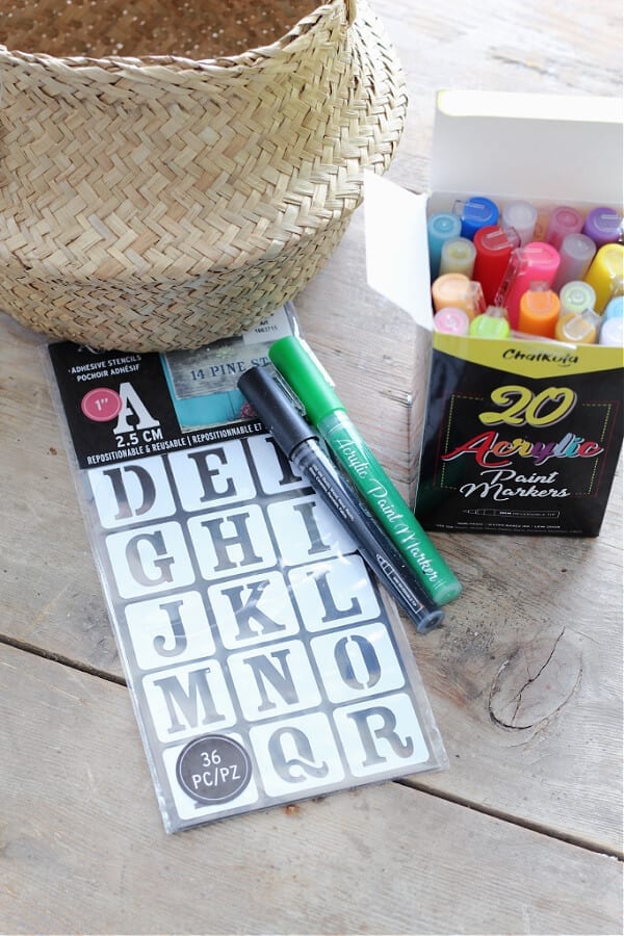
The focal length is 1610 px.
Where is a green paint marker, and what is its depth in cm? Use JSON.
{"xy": [362, 467], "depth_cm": 68.7}
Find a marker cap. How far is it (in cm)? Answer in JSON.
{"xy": [275, 409], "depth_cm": 69.8}
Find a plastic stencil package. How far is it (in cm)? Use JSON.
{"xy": [232, 590], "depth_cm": 67.9}
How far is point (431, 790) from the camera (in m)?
0.64
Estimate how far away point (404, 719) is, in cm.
65.4
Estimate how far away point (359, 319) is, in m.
0.75
